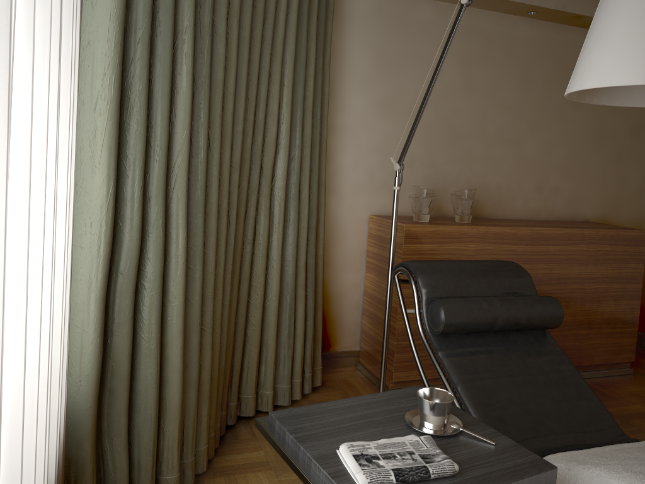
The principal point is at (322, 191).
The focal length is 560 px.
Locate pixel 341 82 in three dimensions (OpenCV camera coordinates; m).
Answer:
(0.10, -0.61, 3.09)

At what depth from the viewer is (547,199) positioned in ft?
12.0

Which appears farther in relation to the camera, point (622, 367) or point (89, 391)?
point (622, 367)

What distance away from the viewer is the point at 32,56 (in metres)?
0.71

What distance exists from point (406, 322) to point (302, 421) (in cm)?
91

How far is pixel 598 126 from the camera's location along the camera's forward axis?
3.76 m

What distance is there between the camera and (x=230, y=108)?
2058 mm

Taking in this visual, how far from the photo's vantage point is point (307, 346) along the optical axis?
2.78 metres

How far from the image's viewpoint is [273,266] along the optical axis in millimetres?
2527

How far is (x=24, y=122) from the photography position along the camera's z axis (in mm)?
711

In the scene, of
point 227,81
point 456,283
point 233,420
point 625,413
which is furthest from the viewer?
point 625,413

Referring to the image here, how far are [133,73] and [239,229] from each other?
85 cm

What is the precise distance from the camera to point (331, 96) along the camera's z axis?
10.1 ft

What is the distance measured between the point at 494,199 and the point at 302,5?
5.79ft

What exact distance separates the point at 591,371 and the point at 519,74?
187 cm

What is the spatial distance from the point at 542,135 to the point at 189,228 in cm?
258

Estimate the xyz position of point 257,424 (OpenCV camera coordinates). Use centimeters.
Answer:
(-17, 61, 147)

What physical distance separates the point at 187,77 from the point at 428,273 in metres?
1.19

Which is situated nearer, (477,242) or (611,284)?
(477,242)

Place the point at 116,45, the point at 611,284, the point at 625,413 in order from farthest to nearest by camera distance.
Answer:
the point at 611,284 → the point at 625,413 → the point at 116,45

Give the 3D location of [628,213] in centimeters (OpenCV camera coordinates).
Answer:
(215, 15, 391)

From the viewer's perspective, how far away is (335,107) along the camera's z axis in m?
3.09

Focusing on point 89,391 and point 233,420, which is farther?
point 233,420
